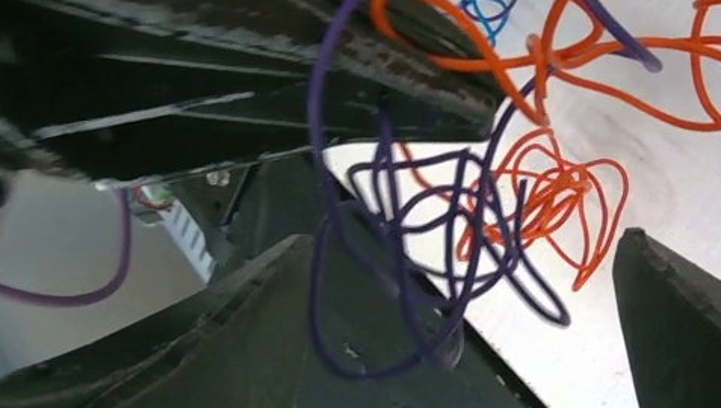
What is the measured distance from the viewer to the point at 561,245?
0.876ft

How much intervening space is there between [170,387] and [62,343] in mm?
585

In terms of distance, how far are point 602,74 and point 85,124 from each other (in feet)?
0.632

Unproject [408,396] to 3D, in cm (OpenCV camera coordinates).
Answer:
(2.5, 9.8, 34.1)

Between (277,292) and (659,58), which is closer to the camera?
(277,292)

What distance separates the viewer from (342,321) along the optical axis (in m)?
0.366

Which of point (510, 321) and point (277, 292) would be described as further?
point (510, 321)

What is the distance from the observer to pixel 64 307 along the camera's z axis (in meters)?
0.597

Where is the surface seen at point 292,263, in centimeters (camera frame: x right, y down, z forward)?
(-1.3, 1.2, 13.5)

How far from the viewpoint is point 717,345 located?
3.32 inches

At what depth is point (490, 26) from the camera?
0.272 metres

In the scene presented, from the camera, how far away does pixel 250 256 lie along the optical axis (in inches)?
16.20

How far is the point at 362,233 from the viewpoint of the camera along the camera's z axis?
347 millimetres

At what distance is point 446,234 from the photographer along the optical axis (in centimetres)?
28.4

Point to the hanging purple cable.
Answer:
(315, 266)

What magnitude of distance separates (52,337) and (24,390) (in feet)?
1.998

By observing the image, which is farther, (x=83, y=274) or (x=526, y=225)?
(x=83, y=274)

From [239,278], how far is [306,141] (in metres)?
0.028
